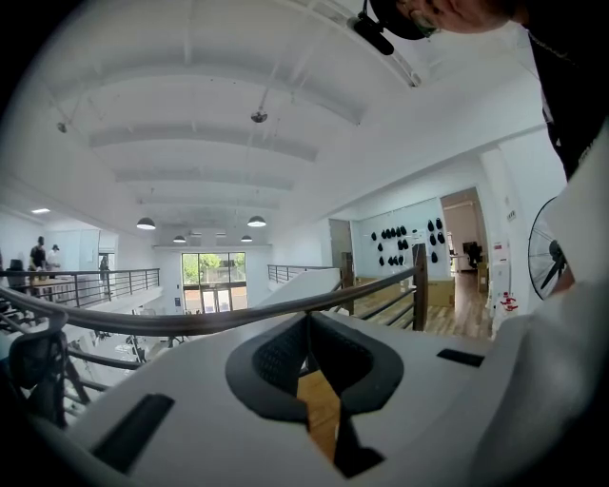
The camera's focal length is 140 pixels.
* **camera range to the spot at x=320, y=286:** 237.8 cm
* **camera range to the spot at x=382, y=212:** 374.3 cm
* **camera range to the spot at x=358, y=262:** 434.0 cm
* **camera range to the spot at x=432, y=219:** 262.4 cm
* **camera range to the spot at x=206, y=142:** 225.4 cm
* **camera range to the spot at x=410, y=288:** 125.2 cm
